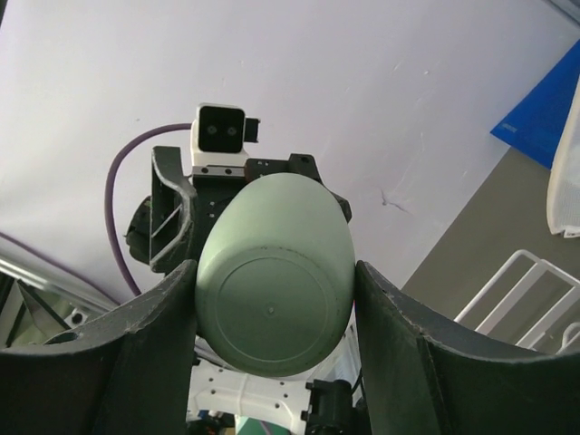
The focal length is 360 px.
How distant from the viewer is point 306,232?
121 mm

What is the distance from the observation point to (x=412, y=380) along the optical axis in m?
0.079

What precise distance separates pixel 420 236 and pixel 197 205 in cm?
69.0

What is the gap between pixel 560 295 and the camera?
42.7cm

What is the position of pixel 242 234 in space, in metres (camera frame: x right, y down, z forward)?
(-0.016, 0.005, 0.118)

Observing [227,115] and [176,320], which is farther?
[227,115]

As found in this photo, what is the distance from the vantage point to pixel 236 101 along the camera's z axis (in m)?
0.697

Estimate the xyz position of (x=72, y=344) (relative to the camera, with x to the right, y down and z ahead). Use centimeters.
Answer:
(-4.0, 2.3, 6.5)

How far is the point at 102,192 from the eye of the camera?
76.7cm

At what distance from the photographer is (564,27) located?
0.643 meters

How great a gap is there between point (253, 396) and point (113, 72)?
639mm

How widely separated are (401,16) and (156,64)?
465 millimetres

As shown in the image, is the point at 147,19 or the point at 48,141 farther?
the point at 48,141

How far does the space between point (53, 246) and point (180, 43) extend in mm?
543

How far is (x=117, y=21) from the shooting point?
2.130ft

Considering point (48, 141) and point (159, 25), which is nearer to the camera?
point (159, 25)

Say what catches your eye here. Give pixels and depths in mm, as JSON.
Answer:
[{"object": "green cup", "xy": [272, 299], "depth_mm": 118}]

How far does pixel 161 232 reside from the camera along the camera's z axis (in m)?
0.242
